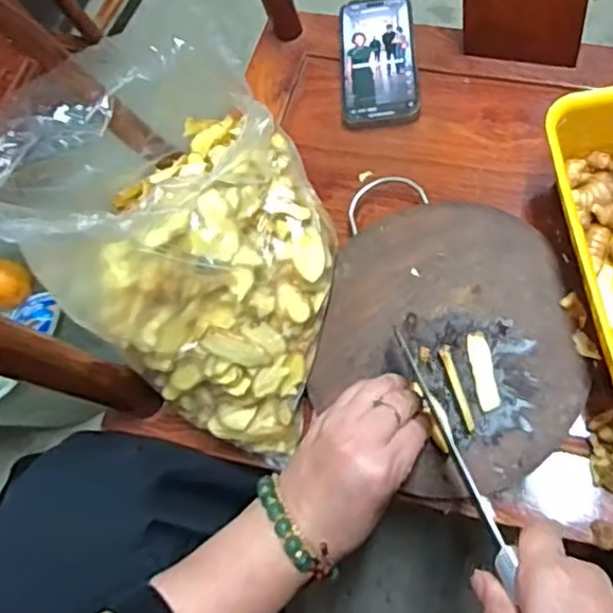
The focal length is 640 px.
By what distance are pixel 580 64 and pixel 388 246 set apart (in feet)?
0.930

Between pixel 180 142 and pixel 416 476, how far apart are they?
0.324 metres

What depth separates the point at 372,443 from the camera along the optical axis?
1.382 ft

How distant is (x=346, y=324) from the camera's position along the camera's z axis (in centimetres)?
53.0

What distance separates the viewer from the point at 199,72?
516 mm

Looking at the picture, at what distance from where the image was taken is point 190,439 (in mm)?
594

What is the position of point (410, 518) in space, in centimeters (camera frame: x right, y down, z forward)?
(14.0, 25.5, 86.8)

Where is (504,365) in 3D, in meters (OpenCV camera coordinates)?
(0.154, 0.044, 0.491)

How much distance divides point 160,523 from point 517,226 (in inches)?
12.88

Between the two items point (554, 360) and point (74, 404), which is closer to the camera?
point (554, 360)

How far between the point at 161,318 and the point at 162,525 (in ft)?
0.460

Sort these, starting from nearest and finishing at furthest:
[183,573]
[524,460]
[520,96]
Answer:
1. [183,573]
2. [524,460]
3. [520,96]

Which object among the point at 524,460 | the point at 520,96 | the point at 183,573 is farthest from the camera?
the point at 520,96

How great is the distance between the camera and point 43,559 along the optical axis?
45.0 centimetres

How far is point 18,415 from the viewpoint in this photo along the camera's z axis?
34.50 inches

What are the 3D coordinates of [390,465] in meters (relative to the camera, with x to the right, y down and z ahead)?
(0.055, 0.092, 0.417)

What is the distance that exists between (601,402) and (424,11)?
0.899m

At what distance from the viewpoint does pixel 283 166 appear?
0.530 meters

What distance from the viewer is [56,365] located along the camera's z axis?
20.34 inches

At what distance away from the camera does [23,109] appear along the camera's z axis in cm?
47.9

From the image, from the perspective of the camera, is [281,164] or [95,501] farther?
[281,164]

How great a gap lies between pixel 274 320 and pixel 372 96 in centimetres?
25.7

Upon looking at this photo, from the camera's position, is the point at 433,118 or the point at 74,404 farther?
the point at 74,404
